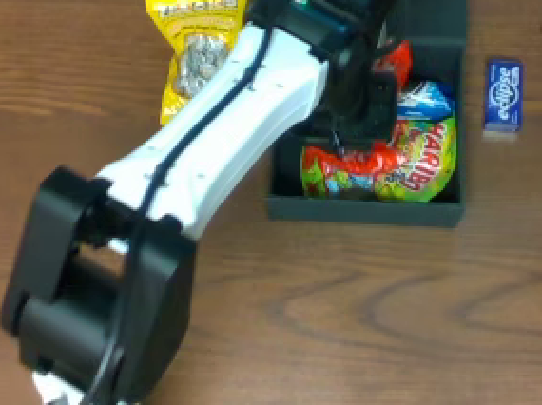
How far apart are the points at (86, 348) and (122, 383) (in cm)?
2.9
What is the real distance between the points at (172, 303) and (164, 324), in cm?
1.6
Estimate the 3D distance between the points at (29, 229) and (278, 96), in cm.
17.2
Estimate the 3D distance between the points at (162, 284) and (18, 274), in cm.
9.3
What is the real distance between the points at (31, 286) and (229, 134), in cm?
14.2
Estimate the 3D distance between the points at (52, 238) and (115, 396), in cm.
9.7
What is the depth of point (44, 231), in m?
0.47
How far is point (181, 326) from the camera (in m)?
0.52
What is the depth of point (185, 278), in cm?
48.0
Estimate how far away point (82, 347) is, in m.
0.49
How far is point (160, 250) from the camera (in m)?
0.46
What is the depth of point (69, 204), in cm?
46.7
